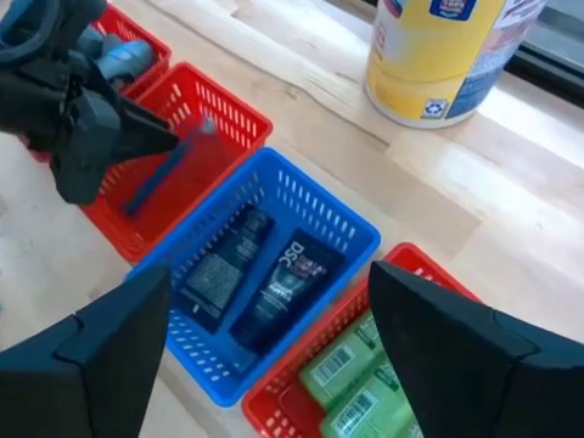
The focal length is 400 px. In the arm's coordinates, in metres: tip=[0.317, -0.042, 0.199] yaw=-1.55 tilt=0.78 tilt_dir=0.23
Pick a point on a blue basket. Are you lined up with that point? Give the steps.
Blue basket: pixel (342, 219)
Where the gripper would land, going straight down: (310, 340)
Gap right in the picture ≈ 0.028 m
Gap up in the picture ≈ 0.082 m
Picture right, in the arm's axes = (cos(yaw), sin(yaw)) = (cos(-1.55), sin(-1.55)) = (0.021, -1.000)
Picture up, in the arm's axes = (-sin(yaw), cos(yaw)) = (1.000, 0.021)
Move = gap right * picture right + gap up * picture up = 0.028 * (0.021, -1.000) + 0.082 * (1.000, 0.021) = (0.083, -0.026) m
New position = tip + move = (0.317, -0.042) + (0.083, -0.026) = (0.400, -0.068) m
Length of the move = sqrt(0.083^2 + (-0.026)^2) = 0.087 m
Lined up (within 0.02 m)? 0.087 >= 0.02, so no
